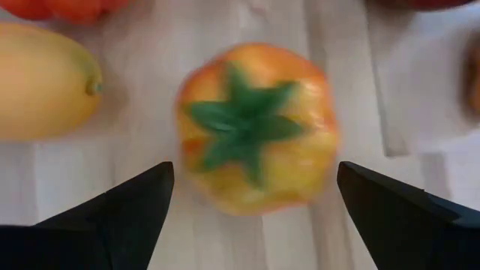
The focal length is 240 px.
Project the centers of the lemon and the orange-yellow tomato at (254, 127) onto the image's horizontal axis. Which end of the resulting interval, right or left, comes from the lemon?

left

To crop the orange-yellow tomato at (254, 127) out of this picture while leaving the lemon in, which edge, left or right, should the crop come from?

right

